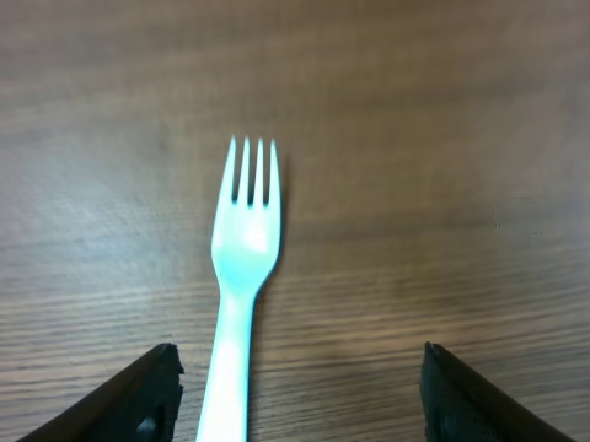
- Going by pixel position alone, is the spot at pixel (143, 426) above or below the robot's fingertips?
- below
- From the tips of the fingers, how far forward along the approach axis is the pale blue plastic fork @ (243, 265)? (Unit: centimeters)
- 5.8 cm
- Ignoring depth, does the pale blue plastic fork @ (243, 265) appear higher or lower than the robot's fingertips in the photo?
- higher
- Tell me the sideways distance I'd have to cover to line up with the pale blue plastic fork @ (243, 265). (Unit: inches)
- left: 0.9 in
